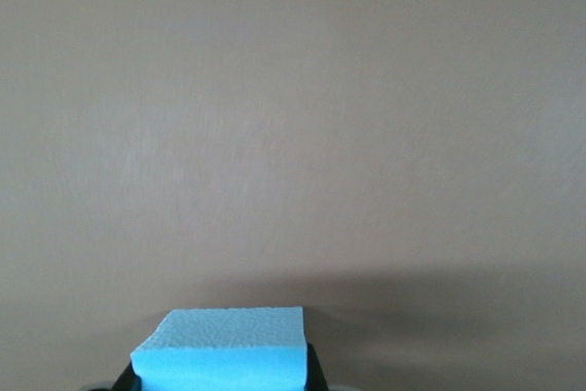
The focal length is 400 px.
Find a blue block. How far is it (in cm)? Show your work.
Location: (224, 371)
Endpoints: (143, 388), (304, 385)
Span in pixels = √((304 - 143)² + (388 - 385)²) = 161 px
True span ≈ 5.1 cm
Depth = focal length · true span / span in pixels = 400 · 5.1 / 161 = 12.7 cm
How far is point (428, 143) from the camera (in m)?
0.184
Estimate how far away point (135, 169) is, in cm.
19.5
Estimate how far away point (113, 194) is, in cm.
19.5
